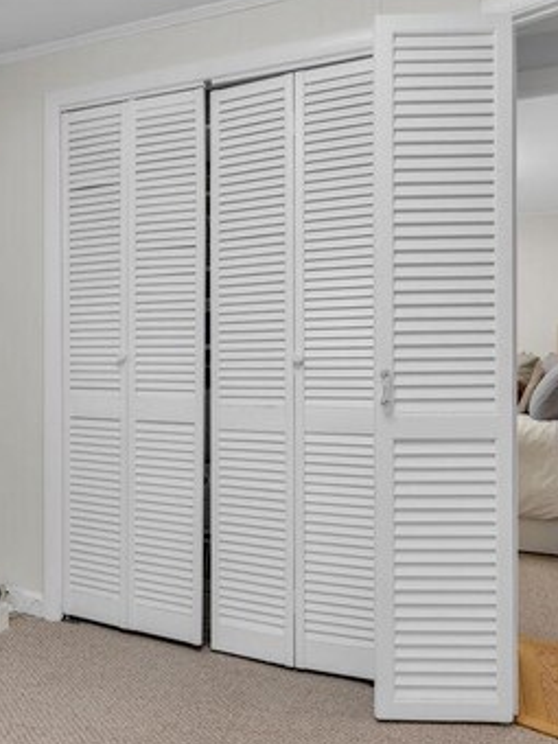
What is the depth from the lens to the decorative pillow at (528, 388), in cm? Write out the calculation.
Edge pixels: (541, 359), (518, 411)
Physical size across the line of sight ≈ 39.6 cm
Apparent size = √((541 - 518)² + (411 - 359)²) = 57 px
Focal length ≈ 720 px
Distance = focal length × physical size / apparent size = 720 × 39.6 / 57 = 500.2 cm
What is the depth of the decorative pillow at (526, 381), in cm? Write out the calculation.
Edge pixels: (531, 352), (521, 406)
Physical size across the line of sight ≈ 40.2 cm
Apparent size = √((531 - 521)² + (406 - 352)²) = 55 px
Distance = focal length × physical size / apparent size = 720 × 40.2 / 55 = 526.3 cm
